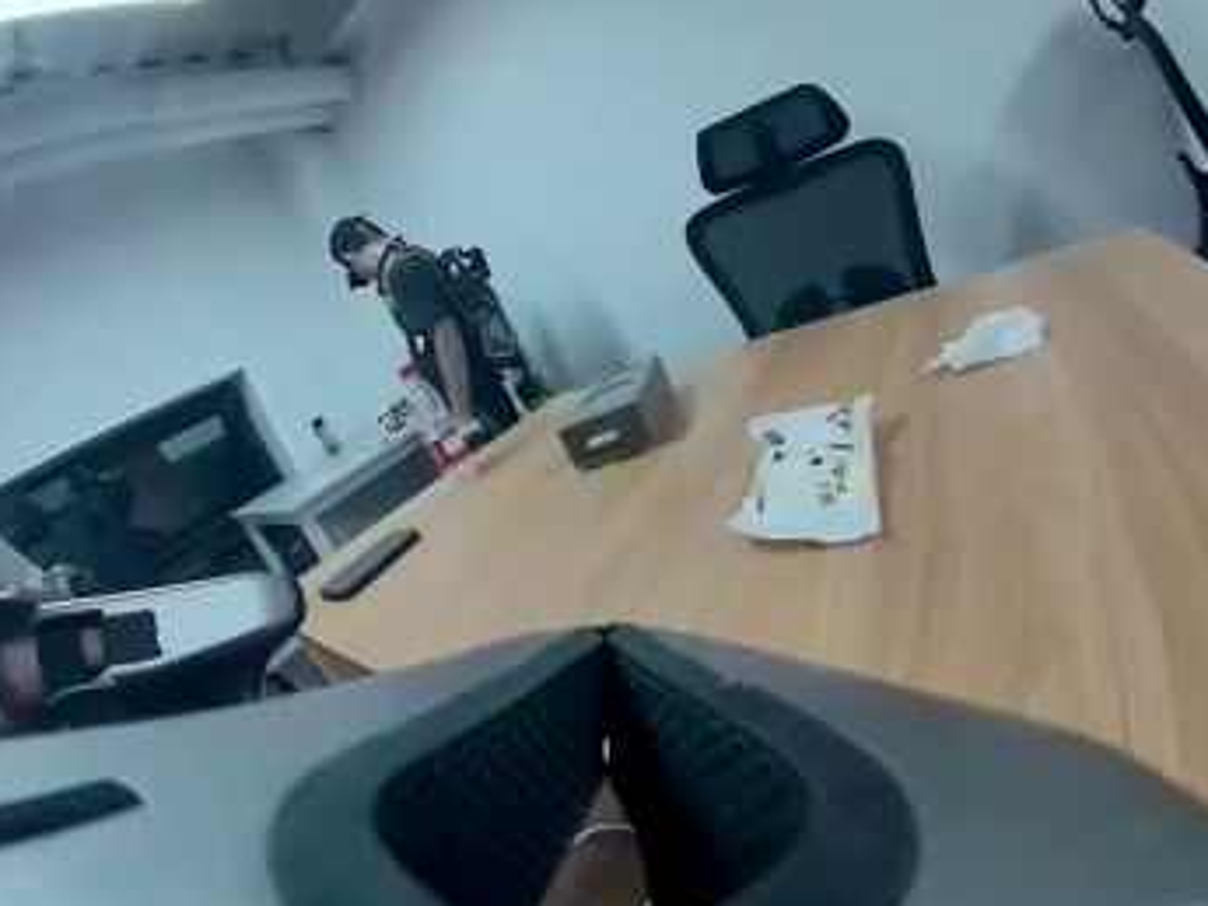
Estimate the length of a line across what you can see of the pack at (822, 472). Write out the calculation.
True span ≈ 9.1 cm
Edges: (753, 480), (872, 468)
Span in the image = √((872 - 753)² + (480 - 468)²) = 120 px
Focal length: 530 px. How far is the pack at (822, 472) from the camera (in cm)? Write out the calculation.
Depth = focal length · true span / span in the image = 530 · 9.1 / 120 = 40.2 cm
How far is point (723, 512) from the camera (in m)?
0.447
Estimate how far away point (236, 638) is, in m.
0.161
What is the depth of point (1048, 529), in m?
0.243
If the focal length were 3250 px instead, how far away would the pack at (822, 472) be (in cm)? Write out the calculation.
Depth = focal length · true span / span in the image = 3250 · 9.1 / 120 = 246.5 cm
